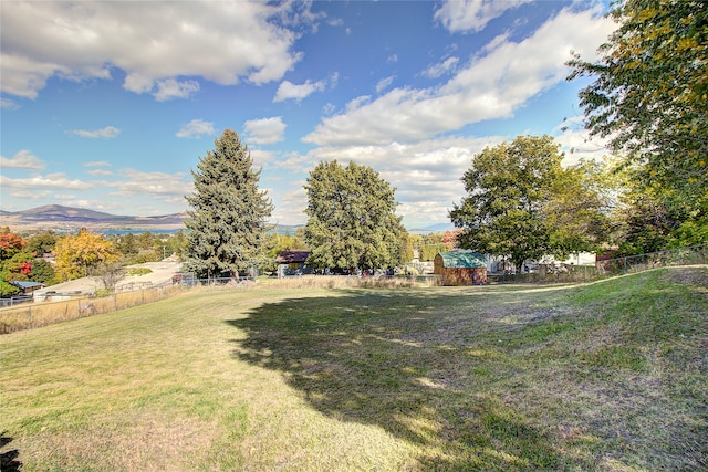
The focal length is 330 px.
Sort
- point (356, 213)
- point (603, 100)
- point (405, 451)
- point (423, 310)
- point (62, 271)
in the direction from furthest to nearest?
point (62, 271), point (356, 213), point (423, 310), point (603, 100), point (405, 451)

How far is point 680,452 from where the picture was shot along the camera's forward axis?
2867mm

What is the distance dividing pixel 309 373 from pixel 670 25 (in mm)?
7879

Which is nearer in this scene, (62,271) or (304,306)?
(304,306)

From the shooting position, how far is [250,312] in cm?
1307

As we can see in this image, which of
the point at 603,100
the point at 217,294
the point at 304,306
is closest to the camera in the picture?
the point at 603,100

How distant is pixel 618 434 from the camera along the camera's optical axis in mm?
3238

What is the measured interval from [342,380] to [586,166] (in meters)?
23.6

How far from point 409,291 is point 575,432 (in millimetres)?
16782

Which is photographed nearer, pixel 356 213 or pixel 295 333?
pixel 295 333

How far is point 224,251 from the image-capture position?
89.9ft

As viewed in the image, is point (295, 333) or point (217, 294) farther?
point (217, 294)

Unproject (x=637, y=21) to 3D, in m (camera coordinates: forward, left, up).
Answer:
(5.58, -4.87, 3.68)

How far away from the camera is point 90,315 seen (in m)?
15.9

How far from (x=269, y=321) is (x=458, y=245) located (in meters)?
23.1

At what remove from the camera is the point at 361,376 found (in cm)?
561

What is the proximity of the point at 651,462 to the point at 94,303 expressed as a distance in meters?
20.8

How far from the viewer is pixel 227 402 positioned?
16.0 feet

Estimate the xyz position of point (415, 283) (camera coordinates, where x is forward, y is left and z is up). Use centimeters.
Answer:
(2541, -479, -371)

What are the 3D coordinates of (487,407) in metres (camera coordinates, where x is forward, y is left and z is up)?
(4.10, -1.68, -2.16)

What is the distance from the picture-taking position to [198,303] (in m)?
16.6

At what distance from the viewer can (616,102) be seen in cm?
664

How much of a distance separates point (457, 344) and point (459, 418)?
319 centimetres
